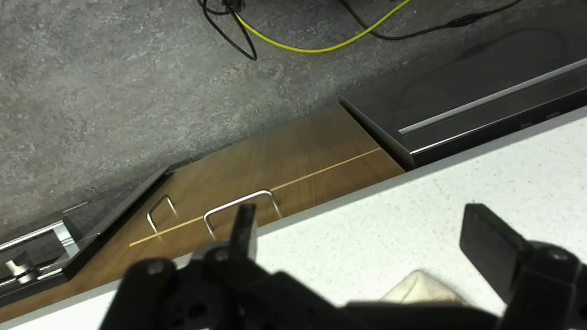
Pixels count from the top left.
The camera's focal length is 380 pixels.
* **pixel 141,63 camera range:** 1.237 metres.
* **pixel 332,252 camera range:** 0.431 metres.
* **pixel 260,203 camera range:** 0.564 metres.
* **pixel 291,224 camera range:** 0.426 metres.
* **pixel 66,27 camera range:** 1.202 metres.
* **pixel 544,297 camera range:** 0.091 metres.
